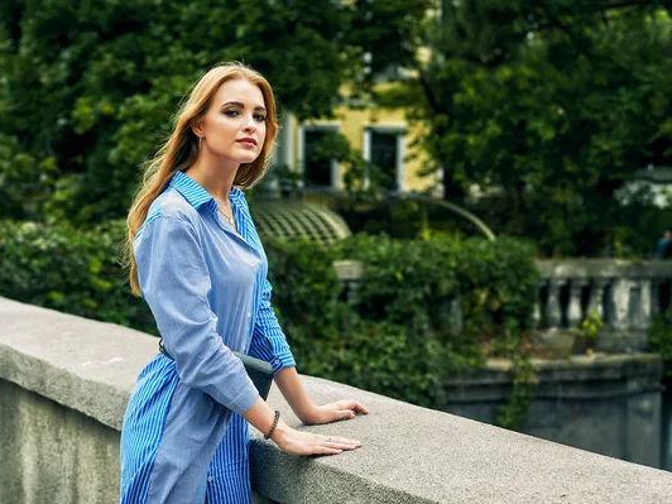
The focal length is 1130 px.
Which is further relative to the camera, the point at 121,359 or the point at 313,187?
the point at 313,187

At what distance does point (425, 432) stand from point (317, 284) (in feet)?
24.8

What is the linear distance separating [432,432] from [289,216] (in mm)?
11096

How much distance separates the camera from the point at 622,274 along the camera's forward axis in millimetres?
11792

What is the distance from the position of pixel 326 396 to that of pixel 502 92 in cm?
1072

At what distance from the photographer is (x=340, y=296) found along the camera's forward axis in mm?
10900

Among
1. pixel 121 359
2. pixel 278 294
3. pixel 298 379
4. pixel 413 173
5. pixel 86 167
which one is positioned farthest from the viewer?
pixel 413 173

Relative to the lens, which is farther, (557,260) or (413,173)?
(413,173)

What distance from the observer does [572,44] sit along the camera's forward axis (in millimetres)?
13501

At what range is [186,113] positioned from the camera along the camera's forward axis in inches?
103

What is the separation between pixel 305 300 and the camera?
1018cm

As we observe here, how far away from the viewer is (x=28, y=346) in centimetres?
391

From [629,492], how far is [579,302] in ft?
32.1

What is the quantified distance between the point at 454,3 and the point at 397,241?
5.43 meters

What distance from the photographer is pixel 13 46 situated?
49.0ft

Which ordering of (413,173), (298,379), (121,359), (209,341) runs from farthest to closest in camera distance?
(413,173)
(121,359)
(298,379)
(209,341)

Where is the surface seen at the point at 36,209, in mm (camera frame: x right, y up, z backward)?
(-3577, 512, -13398)

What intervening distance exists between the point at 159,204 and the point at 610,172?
1081 centimetres

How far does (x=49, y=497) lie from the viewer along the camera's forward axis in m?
3.70

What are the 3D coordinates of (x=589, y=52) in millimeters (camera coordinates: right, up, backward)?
(2930, 2309, -13073)

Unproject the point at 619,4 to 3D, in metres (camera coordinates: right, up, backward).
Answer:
(3.49, 3.05, -13.92)

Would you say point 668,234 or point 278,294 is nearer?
point 278,294

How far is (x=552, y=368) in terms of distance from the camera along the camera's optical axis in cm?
1122
